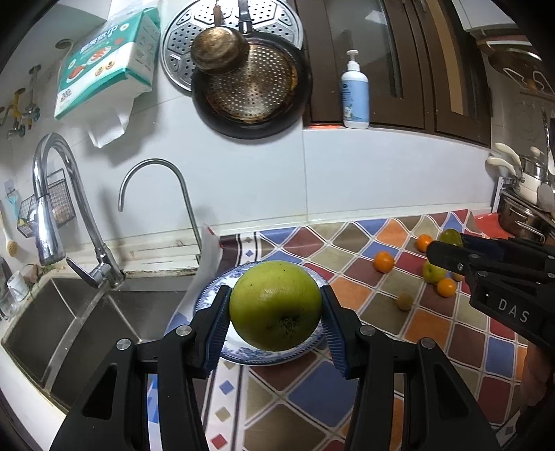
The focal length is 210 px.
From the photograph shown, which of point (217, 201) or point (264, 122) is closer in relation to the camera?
point (264, 122)

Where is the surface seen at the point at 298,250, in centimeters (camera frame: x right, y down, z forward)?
(5.0, 3.2, 46.0)

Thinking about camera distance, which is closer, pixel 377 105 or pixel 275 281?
pixel 275 281

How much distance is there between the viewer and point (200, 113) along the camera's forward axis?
1.138ft

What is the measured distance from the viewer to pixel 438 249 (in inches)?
5.21

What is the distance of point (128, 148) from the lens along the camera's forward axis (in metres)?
0.38

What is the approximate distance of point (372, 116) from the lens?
0.43 metres

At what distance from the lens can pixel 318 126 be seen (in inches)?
16.69

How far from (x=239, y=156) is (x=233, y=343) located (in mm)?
344

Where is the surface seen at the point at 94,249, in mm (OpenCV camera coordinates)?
(-432, 33, 374)

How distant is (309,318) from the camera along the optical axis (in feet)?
0.32

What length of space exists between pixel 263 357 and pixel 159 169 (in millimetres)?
422

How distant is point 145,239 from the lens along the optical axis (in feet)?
1.58

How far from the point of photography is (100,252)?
0.38 metres

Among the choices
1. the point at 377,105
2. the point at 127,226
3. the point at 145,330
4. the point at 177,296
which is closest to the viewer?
the point at 145,330

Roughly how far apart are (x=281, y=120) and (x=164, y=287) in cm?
41.9

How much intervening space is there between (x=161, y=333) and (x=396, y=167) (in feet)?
1.99

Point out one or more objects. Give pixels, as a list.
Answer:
- chrome faucet (47,231)
